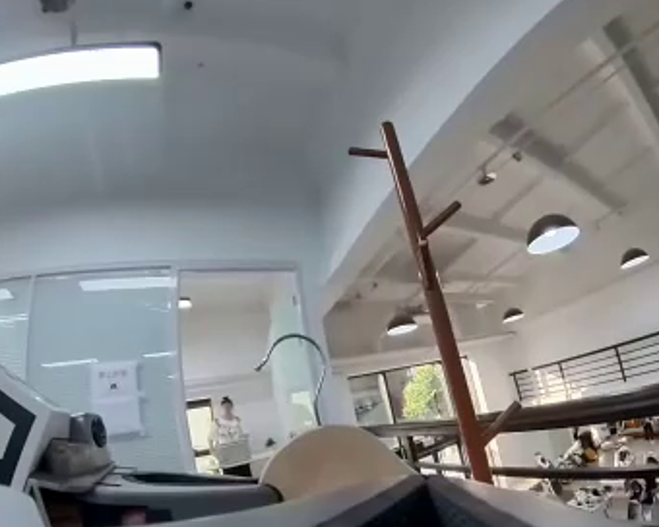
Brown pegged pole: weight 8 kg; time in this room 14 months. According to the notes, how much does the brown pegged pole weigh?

The notes say it weighs 8 kg.

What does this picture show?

It shows a tilted, low view of a bright indoor space with a brown wooden pole with pegs, a pale hanger with a metal hook, a person near a doorway, and dome-shaped lamps hanging from the ceiling.

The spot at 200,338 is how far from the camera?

approximately 12.7 feet

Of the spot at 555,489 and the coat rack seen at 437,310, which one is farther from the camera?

the spot at 555,489

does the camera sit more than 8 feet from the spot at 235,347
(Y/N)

Y

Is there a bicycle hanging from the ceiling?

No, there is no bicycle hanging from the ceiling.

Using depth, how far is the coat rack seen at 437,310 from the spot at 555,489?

approximately 20.8 feet

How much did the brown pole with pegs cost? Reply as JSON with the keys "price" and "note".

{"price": null, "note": "The photo doesn't show what the pole cost."}

